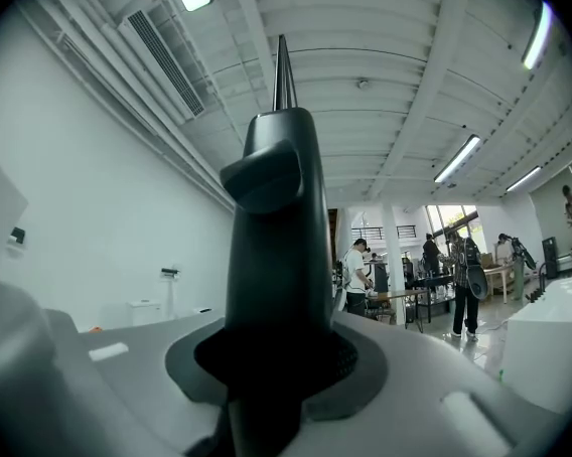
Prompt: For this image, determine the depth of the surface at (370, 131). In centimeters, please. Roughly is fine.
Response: 163 cm.

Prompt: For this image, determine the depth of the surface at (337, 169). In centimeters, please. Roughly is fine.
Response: 240 cm.

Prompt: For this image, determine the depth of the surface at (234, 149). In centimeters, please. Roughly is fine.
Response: 193 cm.

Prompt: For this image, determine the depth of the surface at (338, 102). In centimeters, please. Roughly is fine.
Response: 131 cm.

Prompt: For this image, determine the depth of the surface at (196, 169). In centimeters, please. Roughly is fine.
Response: 180 cm.

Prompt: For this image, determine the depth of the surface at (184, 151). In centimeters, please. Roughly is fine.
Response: 154 cm.

